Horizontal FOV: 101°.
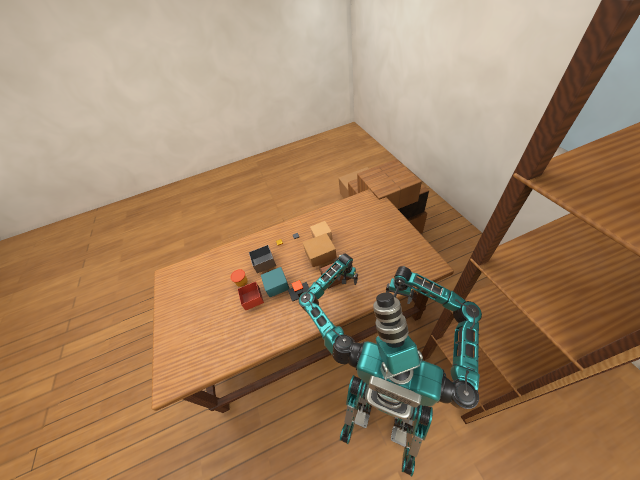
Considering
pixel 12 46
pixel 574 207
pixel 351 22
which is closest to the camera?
pixel 574 207

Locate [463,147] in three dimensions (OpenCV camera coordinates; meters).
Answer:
(1.370, -0.883, 2.542)

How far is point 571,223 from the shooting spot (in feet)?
3.69

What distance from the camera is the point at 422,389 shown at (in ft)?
3.02

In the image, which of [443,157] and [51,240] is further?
[51,240]

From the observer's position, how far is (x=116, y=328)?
2580 millimetres

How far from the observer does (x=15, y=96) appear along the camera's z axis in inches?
110.76

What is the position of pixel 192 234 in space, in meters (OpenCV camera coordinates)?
(-1.572, -0.068, 3.282)

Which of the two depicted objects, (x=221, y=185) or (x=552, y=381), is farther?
(x=221, y=185)

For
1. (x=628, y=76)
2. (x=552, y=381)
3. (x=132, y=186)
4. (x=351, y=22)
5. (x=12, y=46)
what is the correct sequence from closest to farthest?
(x=552, y=381) < (x=628, y=76) < (x=12, y=46) < (x=351, y=22) < (x=132, y=186)

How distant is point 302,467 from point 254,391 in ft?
1.96

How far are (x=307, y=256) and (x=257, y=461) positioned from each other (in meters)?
1.42

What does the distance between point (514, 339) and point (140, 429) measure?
2.57m

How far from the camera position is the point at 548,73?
1.68 m

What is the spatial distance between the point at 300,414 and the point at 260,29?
4.05 meters

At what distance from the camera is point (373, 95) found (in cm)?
367.5

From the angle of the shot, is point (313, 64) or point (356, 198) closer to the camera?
point (356, 198)

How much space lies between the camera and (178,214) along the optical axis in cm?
356.6

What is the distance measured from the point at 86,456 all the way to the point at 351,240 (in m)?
2.48

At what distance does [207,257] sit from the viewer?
196.7 cm

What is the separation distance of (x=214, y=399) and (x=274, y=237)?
1187mm

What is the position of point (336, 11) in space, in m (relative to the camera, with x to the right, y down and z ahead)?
(0.209, -2.895, 3.373)

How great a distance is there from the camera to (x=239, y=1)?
296.7 centimetres
